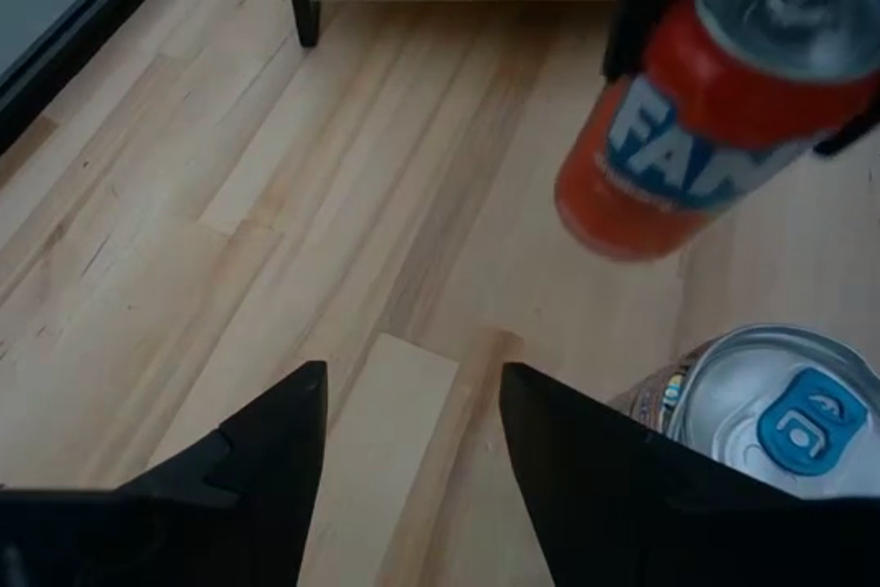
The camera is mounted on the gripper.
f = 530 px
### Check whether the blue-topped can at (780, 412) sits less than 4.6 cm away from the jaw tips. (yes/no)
no

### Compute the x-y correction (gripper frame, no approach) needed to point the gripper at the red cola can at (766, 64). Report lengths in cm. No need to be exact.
The sideways and vertical offset from the gripper's axis to the red cola can at (766, 64) is 9 cm right and 7 cm up.

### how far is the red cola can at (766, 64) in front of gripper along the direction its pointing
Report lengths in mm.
The fingertips would draw even with the red cola can at (766, 64) after a forward move of 50 mm.

